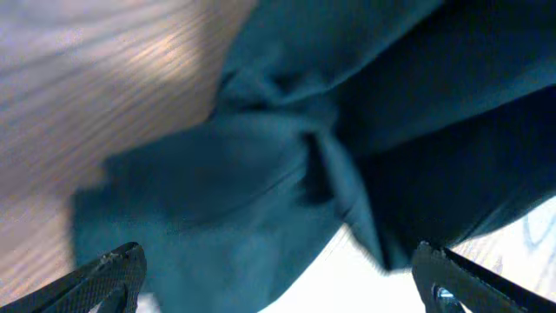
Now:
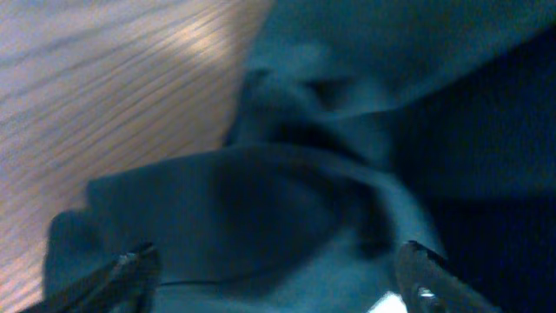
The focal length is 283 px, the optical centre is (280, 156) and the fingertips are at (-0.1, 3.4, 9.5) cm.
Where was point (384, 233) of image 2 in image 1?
[325, 185]
